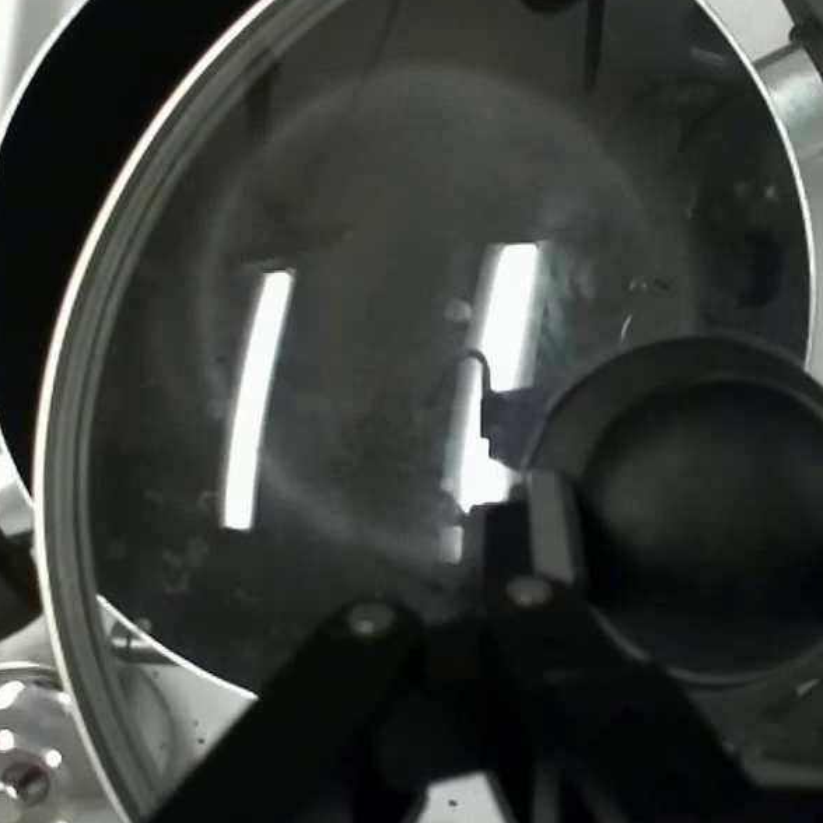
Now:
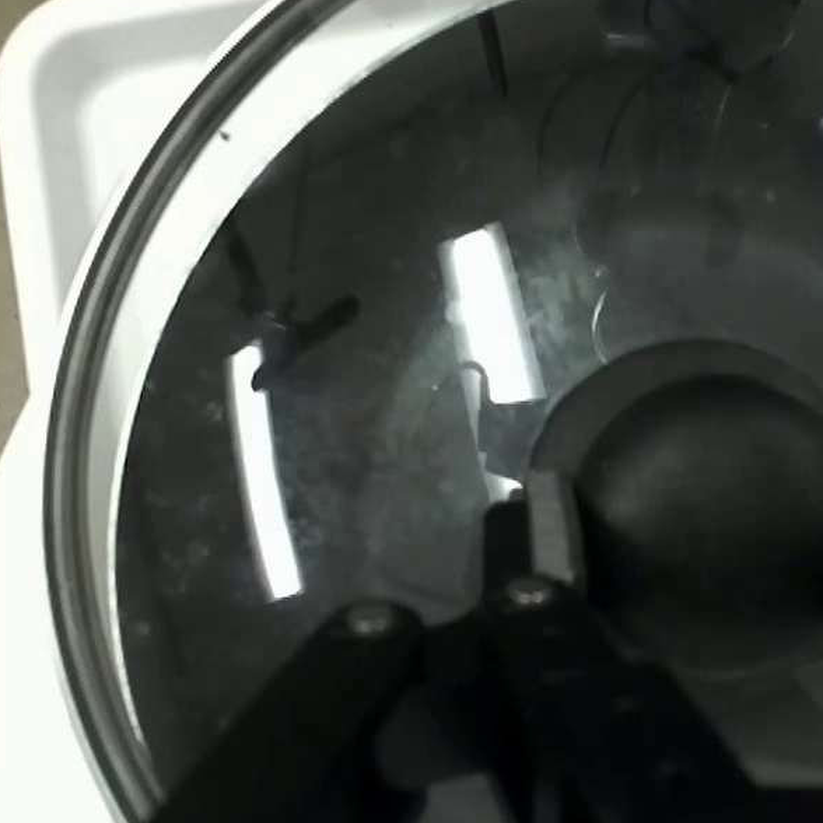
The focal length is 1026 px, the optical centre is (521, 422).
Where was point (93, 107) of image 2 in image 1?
out of view
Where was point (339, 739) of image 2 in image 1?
on the gripper
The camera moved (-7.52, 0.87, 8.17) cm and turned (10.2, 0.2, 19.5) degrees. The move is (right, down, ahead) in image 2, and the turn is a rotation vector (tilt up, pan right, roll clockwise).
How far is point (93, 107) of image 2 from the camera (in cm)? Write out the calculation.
Match in image 1: out of view, so can't triangulate
Depth by eye ~ 33.2 cm
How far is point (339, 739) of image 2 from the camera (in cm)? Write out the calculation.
Match in image 1: it moves with the camera, so can't triangulate
Depth by eye ~ 10.0 cm
